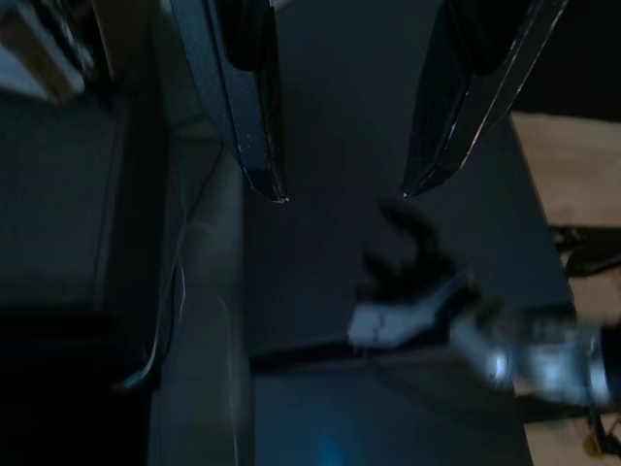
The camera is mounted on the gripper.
- I need to know which of pixel column 70, row 73 and pixel column 464, row 87 is farther from the camera.
- pixel column 70, row 73
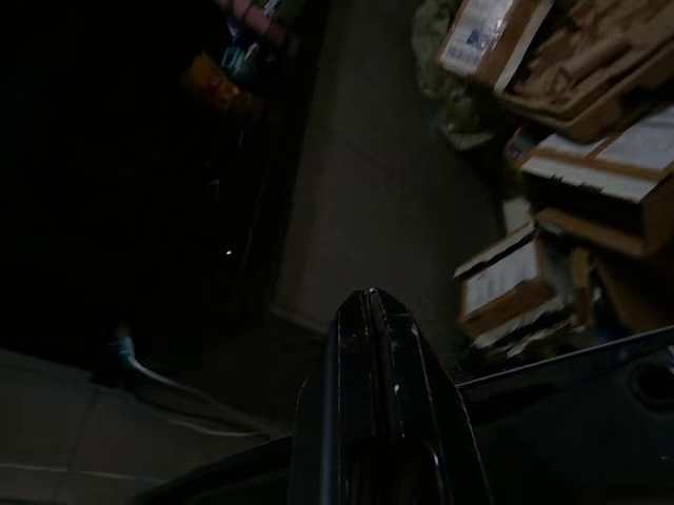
- I need to know which of pixel column 528, row 314 and pixel column 403, row 176 is farther from the camera.
- pixel column 403, row 176
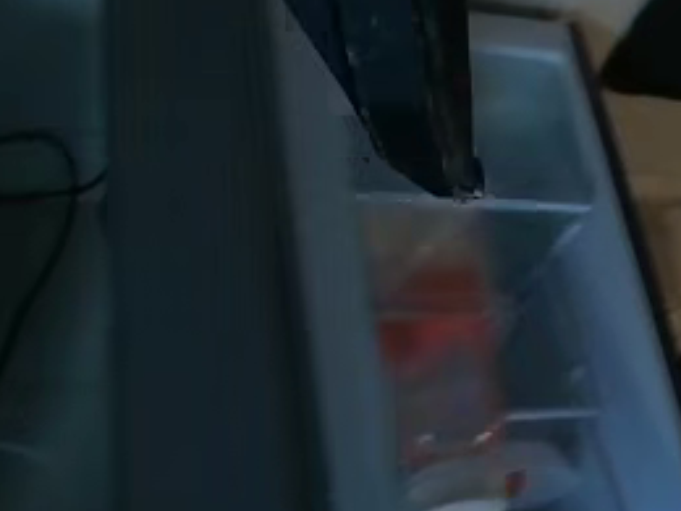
- I need to know which of pixel column 163, row 402 and pixel column 632, row 441 is farther from the camera.
- pixel column 632, row 441
